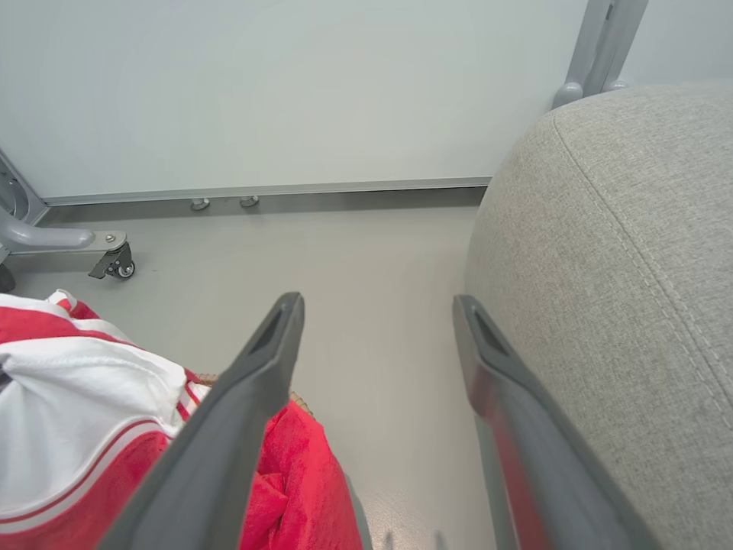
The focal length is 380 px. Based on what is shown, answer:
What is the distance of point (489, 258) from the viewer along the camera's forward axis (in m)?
0.34

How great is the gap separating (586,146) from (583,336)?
0.14m

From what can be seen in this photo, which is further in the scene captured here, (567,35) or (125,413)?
(567,35)

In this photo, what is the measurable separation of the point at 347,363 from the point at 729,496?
0.42 m

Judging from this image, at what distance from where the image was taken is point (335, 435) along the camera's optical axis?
18.03 inches

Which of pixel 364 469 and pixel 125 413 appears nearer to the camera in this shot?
pixel 125 413

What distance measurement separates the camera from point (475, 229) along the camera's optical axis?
0.40m

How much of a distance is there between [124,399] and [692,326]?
0.28 m

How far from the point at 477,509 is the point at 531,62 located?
57.2 cm

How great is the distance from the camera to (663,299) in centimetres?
18.0

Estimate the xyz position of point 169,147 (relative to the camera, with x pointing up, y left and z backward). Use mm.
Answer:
(215, 332, -621)

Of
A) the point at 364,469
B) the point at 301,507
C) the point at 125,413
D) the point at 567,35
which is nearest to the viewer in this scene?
the point at 125,413

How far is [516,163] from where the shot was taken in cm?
31.8

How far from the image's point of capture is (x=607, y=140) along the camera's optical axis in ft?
0.83

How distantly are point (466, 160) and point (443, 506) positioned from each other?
0.51 m

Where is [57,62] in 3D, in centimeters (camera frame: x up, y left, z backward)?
(30.8, 44.6, -51.5)

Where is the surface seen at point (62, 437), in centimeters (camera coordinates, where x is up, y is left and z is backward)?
(-9.0, 16.8, -20.0)

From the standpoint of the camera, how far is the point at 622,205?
21.8cm

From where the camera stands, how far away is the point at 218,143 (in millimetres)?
616

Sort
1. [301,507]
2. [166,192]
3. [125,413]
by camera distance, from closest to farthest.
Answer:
[125,413], [301,507], [166,192]

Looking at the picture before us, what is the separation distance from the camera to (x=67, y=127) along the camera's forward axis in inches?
23.31

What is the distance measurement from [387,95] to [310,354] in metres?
0.40

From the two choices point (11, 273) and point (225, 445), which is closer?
point (225, 445)
